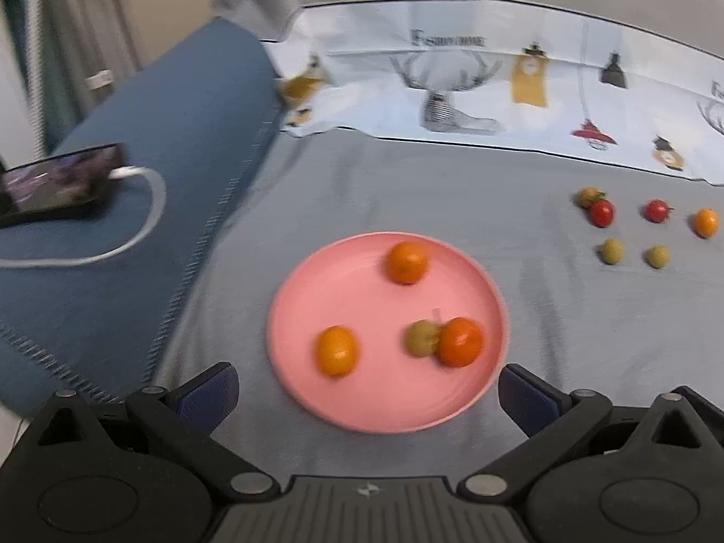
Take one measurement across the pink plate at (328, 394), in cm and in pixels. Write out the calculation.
Physical size ≈ 19.7 cm
Opposite edges: (266, 332), (508, 332)
Size in pixels = 508 − 266 = 242 px
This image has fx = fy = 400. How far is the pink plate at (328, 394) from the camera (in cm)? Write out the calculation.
Distance = focal length × physical size ÷ size in pixels = 400 × 19.7 ÷ 242 = 32.6 cm
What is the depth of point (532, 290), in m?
0.362
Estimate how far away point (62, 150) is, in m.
0.301
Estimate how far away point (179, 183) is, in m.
0.332
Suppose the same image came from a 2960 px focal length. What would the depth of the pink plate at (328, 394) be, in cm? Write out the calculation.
Distance = focal length × physical size ÷ size in pixels = 2960 × 19.7 ÷ 242 = 241.0 cm
